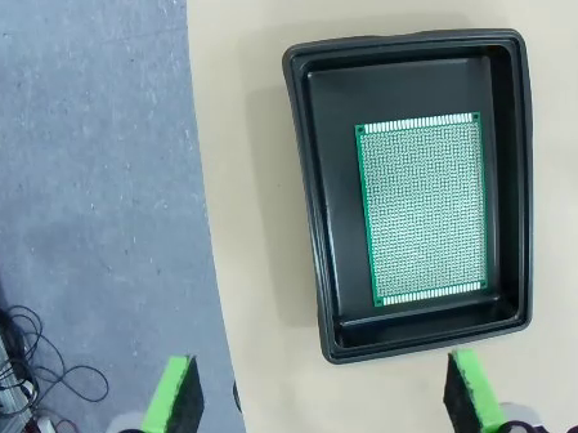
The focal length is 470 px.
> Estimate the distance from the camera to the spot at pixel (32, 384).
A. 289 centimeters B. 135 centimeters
B. 135 centimeters
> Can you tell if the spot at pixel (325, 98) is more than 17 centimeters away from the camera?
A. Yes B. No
A. Yes
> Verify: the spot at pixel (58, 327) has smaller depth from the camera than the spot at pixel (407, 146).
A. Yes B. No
B. No
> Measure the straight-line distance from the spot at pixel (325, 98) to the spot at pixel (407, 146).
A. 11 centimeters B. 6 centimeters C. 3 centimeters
B. 6 centimeters
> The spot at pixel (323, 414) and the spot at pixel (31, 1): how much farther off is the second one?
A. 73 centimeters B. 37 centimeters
A. 73 centimeters
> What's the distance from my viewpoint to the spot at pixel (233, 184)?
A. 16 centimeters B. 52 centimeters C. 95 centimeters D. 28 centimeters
D. 28 centimeters
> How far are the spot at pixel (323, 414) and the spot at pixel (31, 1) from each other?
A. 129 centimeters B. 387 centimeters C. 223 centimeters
A. 129 centimeters
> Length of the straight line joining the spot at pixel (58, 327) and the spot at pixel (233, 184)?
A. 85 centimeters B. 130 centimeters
B. 130 centimeters
